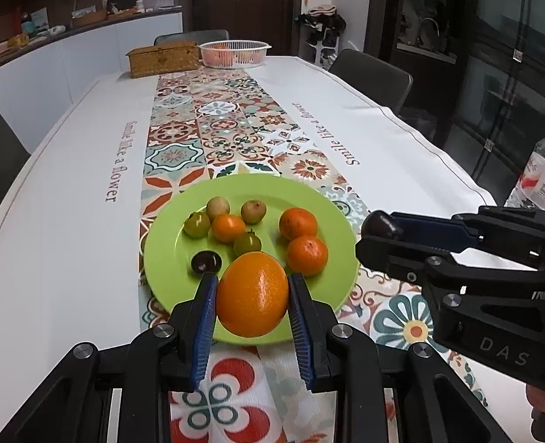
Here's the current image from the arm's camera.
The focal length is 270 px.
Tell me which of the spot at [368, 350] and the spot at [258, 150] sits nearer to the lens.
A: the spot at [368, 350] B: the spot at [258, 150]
A
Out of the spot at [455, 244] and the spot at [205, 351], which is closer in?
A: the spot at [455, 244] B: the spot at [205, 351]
B
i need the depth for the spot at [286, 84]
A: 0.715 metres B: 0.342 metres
A
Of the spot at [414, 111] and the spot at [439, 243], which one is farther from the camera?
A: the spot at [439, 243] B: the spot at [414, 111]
B
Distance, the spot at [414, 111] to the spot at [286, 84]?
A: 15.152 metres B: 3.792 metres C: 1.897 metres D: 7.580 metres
C
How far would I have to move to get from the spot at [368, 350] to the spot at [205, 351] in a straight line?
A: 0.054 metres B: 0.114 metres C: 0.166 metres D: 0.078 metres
A
